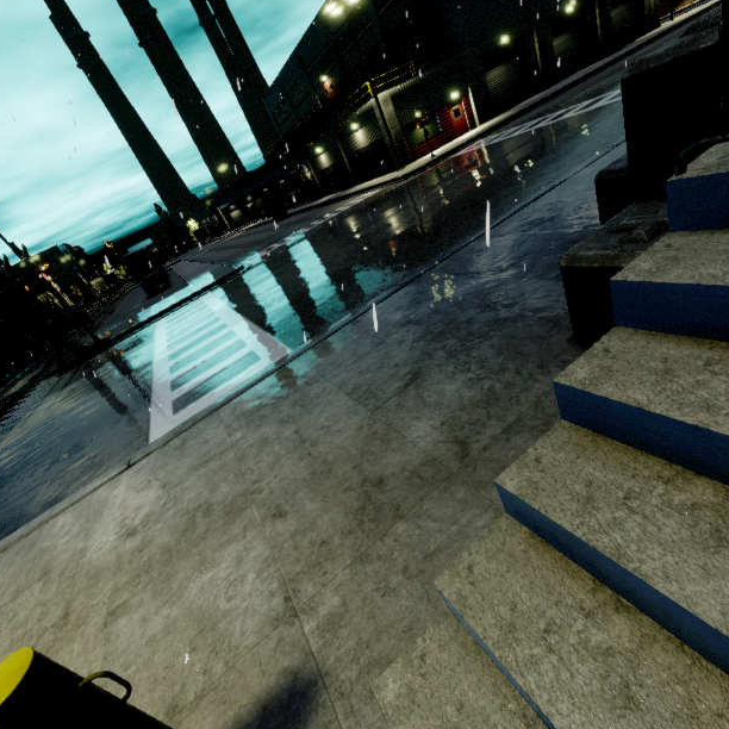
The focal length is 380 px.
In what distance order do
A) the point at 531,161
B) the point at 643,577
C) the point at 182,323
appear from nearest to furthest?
the point at 643,577 < the point at 531,161 < the point at 182,323

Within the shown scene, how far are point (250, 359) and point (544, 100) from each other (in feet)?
98.1

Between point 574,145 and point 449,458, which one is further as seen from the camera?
point 574,145

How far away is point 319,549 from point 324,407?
6.00 ft

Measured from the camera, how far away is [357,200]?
2550cm

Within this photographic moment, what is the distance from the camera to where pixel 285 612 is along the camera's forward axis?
2.42 metres

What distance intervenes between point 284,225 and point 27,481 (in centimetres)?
3237

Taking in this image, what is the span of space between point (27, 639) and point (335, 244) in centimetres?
1365

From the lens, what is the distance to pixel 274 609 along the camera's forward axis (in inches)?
97.2

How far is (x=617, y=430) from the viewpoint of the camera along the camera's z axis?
1.67m

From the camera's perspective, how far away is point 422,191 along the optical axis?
16726 mm

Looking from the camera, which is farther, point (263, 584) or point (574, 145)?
point (574, 145)

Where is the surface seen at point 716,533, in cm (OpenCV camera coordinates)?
(118, 57, 126)

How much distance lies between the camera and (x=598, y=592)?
1.47m

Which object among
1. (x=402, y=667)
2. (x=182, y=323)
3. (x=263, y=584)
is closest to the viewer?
(x=402, y=667)

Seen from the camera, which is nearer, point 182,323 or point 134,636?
point 134,636

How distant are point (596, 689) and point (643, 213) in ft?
10.5

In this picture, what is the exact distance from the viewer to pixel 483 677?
1.61 metres

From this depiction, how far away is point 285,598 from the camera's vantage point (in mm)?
2502

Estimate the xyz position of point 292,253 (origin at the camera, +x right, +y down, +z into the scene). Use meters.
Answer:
(-3.39, -5.26, 18.07)

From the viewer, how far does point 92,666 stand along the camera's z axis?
2.72 meters

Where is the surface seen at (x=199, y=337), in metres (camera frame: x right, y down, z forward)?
(-4.94, -0.81, 11.48)

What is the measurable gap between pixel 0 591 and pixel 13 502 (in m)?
3.65
